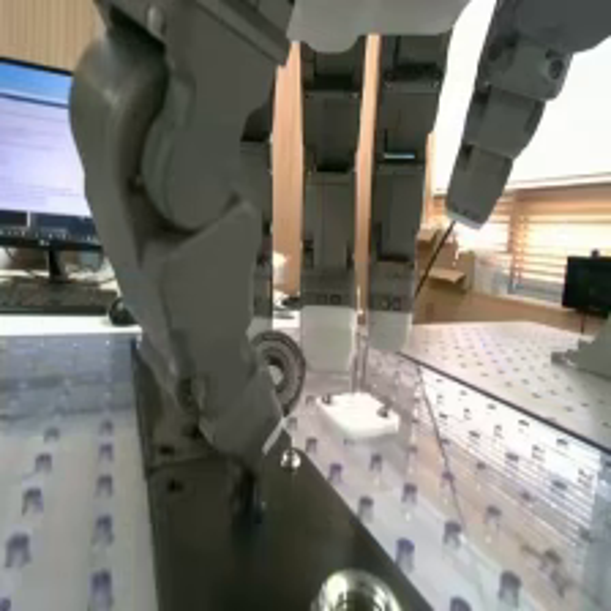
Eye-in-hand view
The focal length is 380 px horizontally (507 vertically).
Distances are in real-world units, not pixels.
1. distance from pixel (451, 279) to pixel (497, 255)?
34.7 centimeters
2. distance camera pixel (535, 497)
17.1 centimeters
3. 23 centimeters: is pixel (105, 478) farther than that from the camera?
no
